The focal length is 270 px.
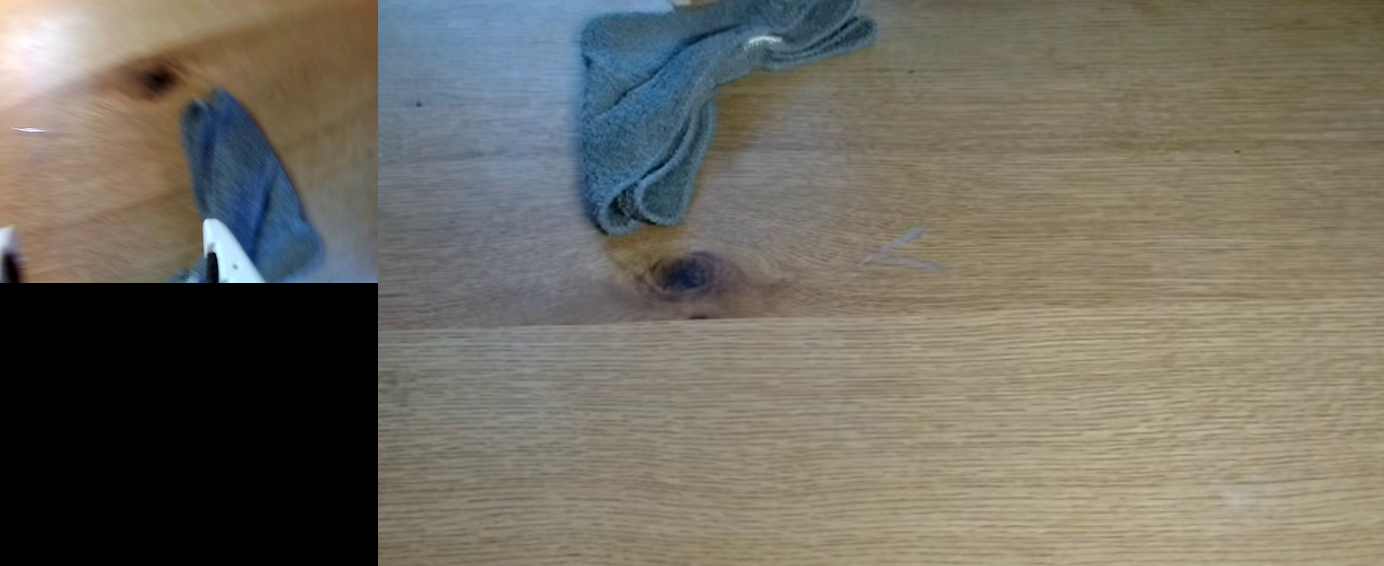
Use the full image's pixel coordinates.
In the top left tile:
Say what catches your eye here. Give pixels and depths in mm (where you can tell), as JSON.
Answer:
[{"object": "cloth", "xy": [241, 177]}, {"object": "knot", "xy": [157, 76], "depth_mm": 180}]

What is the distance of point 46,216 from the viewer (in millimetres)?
170

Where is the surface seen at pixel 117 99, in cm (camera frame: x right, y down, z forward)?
(-4.5, -2.4, 17.9)

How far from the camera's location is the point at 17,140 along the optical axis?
0.560 feet

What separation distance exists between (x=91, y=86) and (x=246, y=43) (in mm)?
115

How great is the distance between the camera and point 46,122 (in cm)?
17.3

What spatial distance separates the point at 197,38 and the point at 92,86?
80 millimetres

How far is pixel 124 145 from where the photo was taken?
17.8cm

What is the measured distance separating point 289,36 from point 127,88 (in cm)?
13.1

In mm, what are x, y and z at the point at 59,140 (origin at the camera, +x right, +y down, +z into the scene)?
(-87, 5, 174)

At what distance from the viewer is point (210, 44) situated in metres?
0.182

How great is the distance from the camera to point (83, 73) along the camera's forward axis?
6.93 inches

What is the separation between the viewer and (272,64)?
0.186 meters

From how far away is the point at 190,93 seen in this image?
0.598ft

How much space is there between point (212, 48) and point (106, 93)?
0.080m
